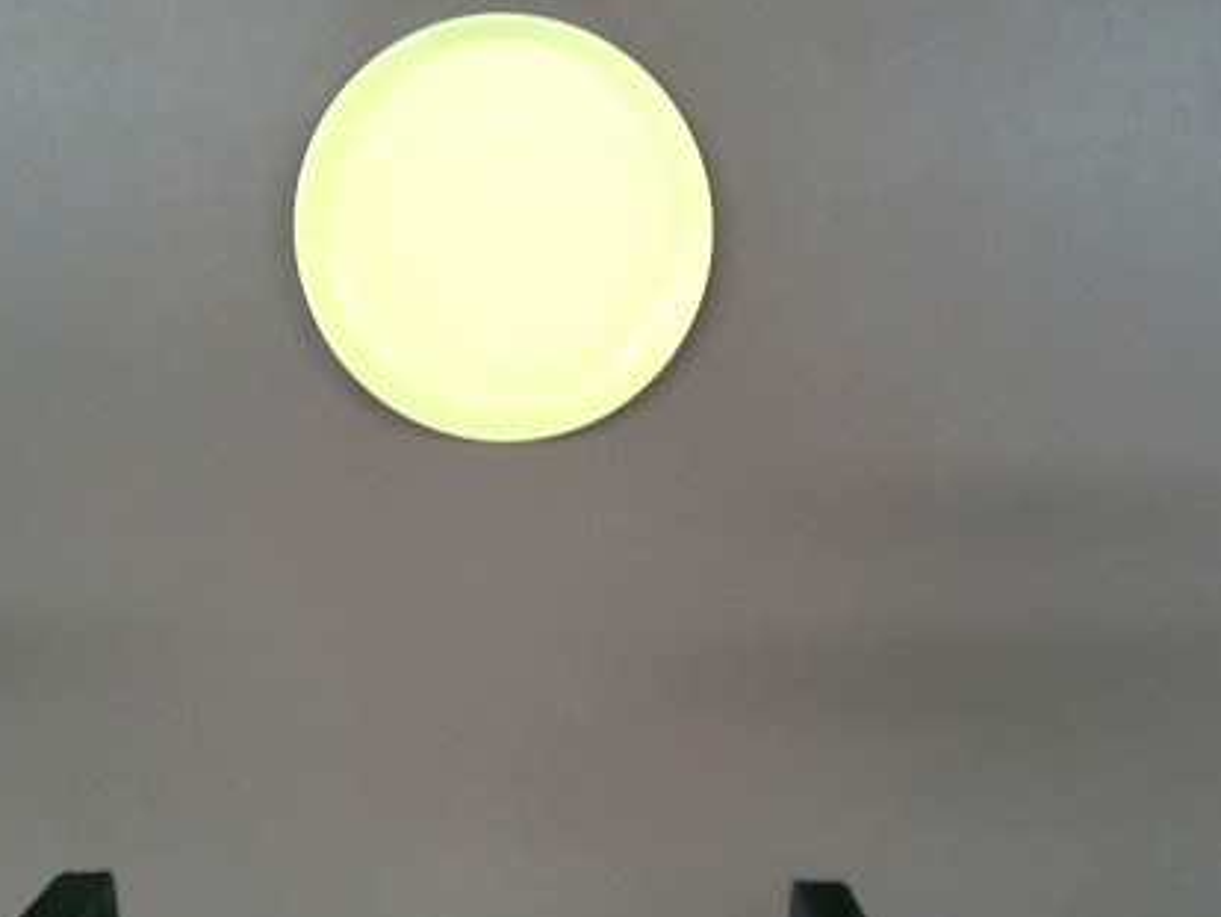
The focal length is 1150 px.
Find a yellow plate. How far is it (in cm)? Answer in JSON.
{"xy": [505, 193], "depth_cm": 51.0}
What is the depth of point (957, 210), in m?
0.52
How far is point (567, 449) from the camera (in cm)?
54.1
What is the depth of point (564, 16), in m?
0.50
